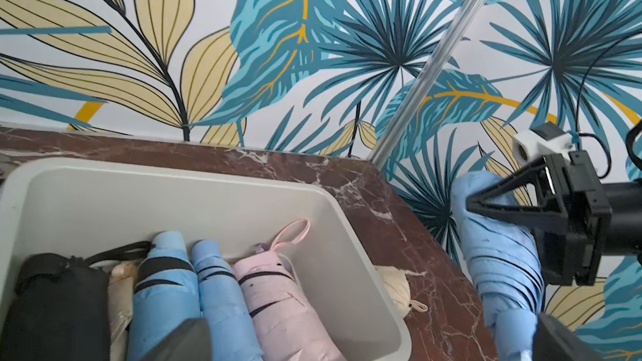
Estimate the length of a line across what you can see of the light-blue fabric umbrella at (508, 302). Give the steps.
Real span ≈ 4.5 cm
Endpoints: (483, 310), (543, 293)
Apparent span = √((543 − 483)² + (310 − 293)²) = 62 px
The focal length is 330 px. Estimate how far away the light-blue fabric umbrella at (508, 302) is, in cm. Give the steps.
Depth = focal length × real span / apparent span = 330 × 4.5 / 62 = 24.0 cm
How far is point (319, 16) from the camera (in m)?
0.645
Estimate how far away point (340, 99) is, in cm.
80.7
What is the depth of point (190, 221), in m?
0.345
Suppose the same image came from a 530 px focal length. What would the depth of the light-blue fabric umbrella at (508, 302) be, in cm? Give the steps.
Depth = focal length × real span / apparent span = 530 × 4.5 / 62 = 38.5 cm
